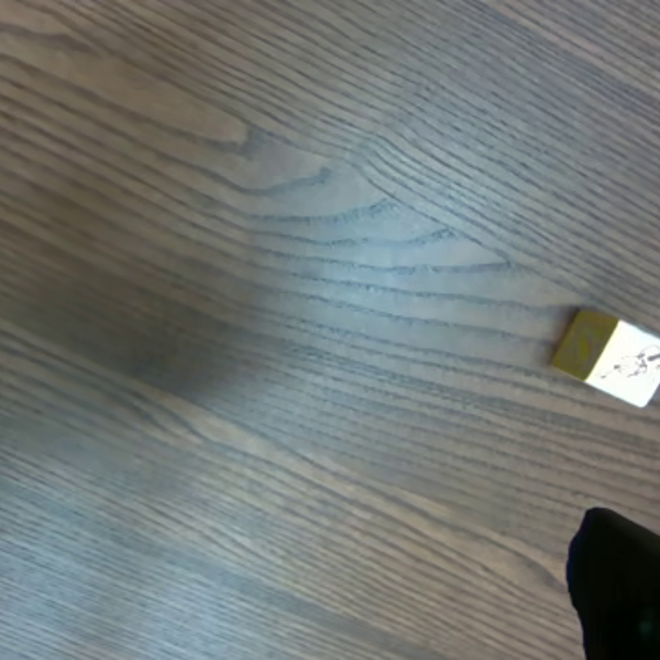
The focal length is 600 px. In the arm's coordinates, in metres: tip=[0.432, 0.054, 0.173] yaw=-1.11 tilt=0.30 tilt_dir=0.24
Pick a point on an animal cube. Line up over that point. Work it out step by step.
Animal cube: pixel (611, 354)
Going straight down, the gripper lands at: (224, 340)
Gap right in the picture: about 0.162 m
Gap up in the picture: about 0.000 m
Picture right, in the arm's axes = (cos(yaw), sin(yaw)) = (cos(-1.11), sin(-1.11)) = (0.445, -0.896)
Picture up, in the arm's axes = (-sin(yaw), cos(yaw)) = (0.896, 0.445)
Move = gap right * picture right + gap up * picture up = 0.162 * (0.445, -0.896) + 0.000 * (0.896, 0.445) = (0.072, -0.145) m
New position = tip + move = (0.432, 0.054) + (0.072, -0.145) = (0.504, -0.091) m
Length of the move = sqrt(0.072^2 + (-0.145)^2) = 0.162 m
Lined up to begin with (within 0.02 m)? 0.162 >= 0.02, so no
